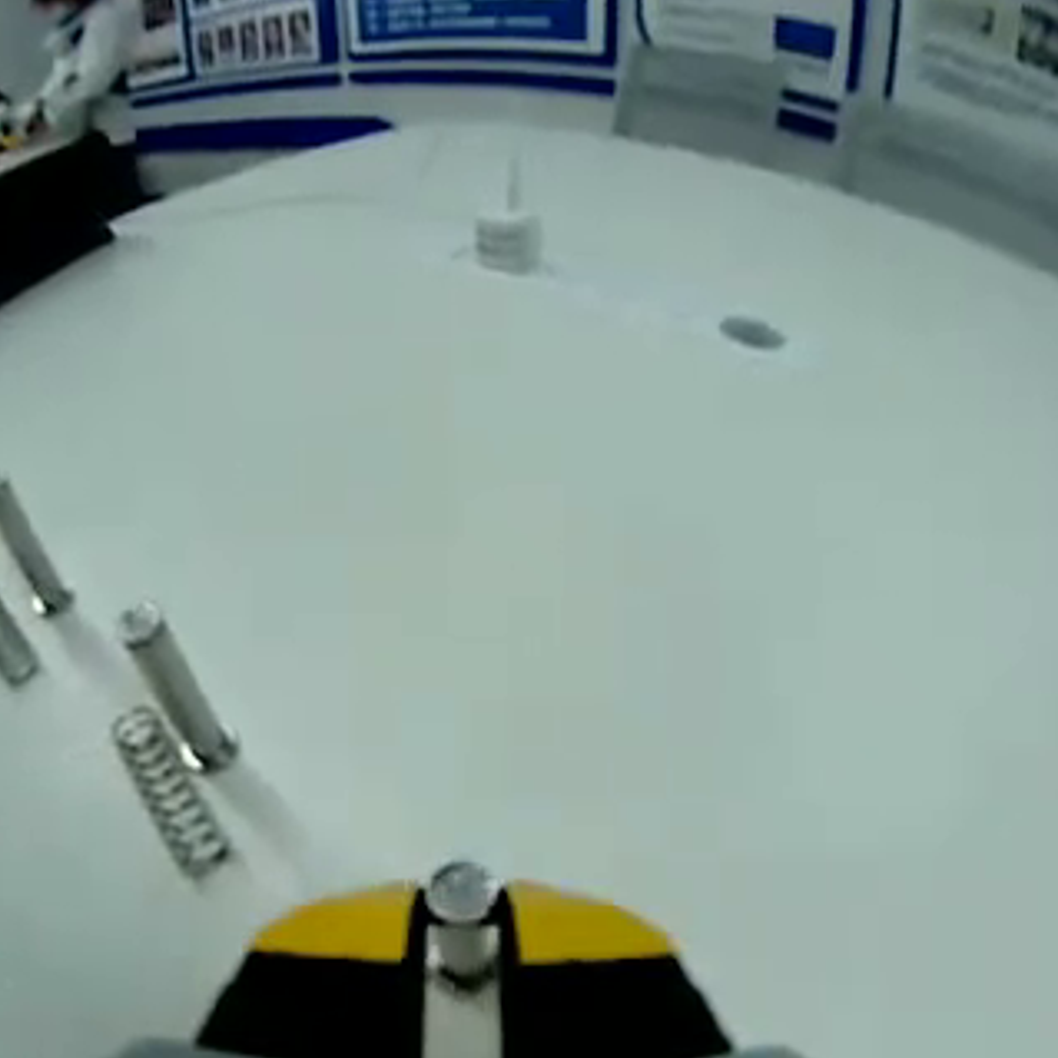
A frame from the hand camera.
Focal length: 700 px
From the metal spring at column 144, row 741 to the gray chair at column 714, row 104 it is 194.1 cm.
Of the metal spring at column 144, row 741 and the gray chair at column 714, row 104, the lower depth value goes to the metal spring.
